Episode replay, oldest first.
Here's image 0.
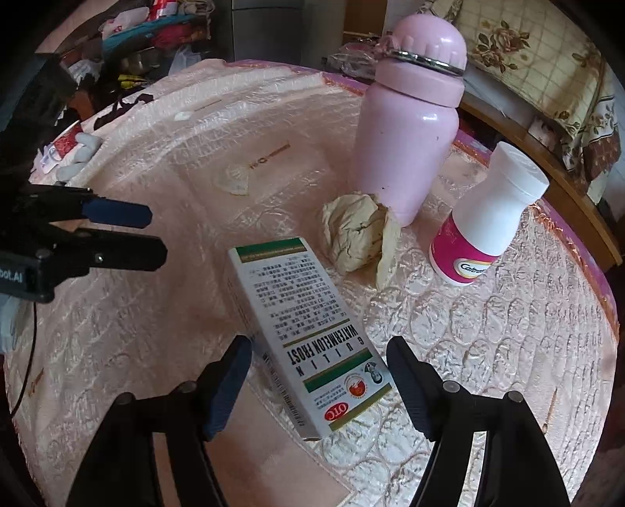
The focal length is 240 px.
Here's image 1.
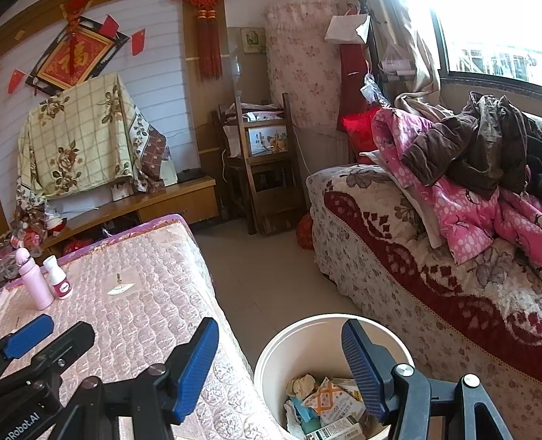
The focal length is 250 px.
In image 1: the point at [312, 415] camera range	38.7 cm
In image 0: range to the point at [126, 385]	11.3 cm
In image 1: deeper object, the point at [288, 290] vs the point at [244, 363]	the point at [288, 290]
